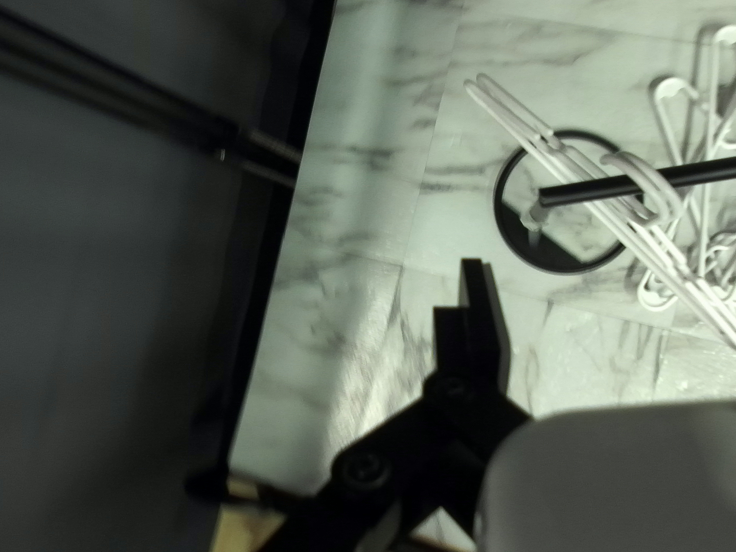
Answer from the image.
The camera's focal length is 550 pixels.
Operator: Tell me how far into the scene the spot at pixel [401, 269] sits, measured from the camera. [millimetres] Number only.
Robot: 668
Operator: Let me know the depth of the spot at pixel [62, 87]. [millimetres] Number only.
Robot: 514
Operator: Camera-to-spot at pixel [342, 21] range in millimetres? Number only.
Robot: 701
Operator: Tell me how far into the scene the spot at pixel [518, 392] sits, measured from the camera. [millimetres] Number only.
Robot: 624
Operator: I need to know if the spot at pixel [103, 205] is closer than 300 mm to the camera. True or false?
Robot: False
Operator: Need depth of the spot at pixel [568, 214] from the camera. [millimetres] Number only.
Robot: 614
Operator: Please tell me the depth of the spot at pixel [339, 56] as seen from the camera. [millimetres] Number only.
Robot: 700
